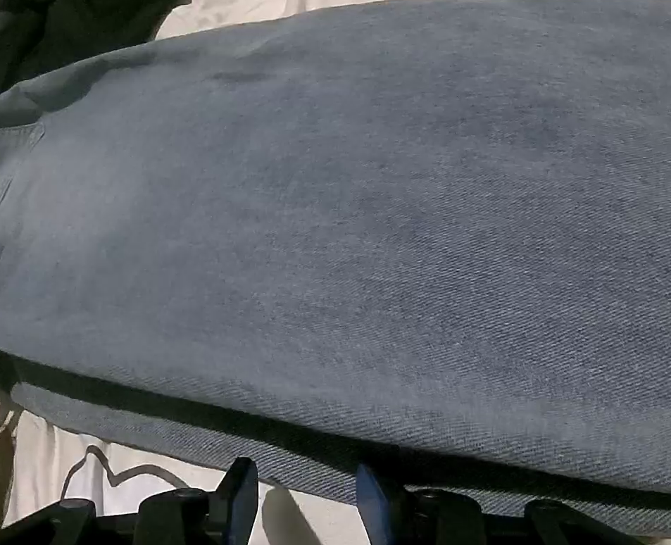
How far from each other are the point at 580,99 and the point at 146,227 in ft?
0.70

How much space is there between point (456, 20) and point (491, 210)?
132 millimetres

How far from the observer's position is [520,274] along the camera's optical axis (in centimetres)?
15.6

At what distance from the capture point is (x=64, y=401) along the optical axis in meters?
0.23

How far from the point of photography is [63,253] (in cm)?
28.4

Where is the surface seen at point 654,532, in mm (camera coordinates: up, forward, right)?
(-61, 99, 81)

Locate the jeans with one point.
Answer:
[392, 236]

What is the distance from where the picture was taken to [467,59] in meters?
0.22

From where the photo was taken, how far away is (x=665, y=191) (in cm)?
14.9

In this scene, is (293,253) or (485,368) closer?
(485,368)

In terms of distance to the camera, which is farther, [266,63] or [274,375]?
[266,63]

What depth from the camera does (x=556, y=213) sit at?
162 millimetres

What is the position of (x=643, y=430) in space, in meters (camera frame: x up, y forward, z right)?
(-0.037, 0.112, 0.080)

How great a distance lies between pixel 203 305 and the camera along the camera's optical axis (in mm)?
204

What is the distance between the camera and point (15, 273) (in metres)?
0.30

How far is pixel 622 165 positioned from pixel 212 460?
0.579 feet

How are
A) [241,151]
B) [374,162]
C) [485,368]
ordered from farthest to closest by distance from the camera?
1. [241,151]
2. [374,162]
3. [485,368]
